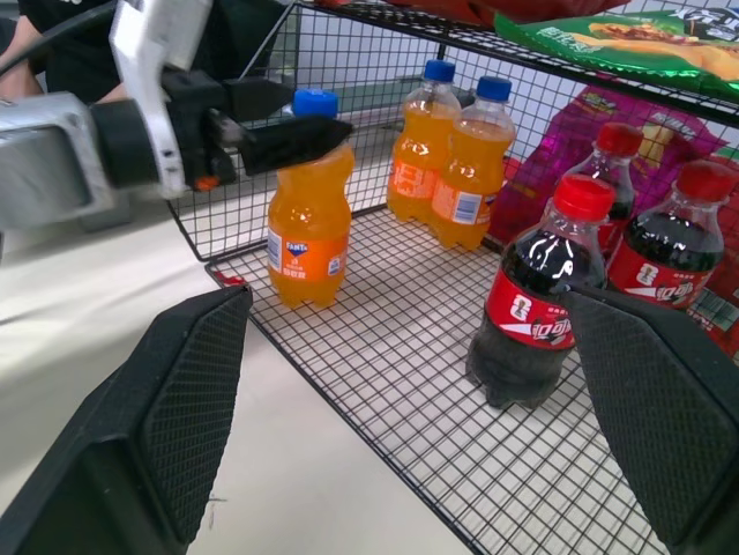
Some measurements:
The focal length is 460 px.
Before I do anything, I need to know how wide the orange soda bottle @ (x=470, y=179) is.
Measured across, the orange soda bottle @ (x=470, y=179) comes to 52 mm.
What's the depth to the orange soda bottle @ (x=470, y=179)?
From the viewpoint of this photo, the orange soda bottle @ (x=470, y=179) is 428 mm away.
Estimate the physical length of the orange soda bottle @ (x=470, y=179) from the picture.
In real life, the orange soda bottle @ (x=470, y=179) is about 164 mm long.
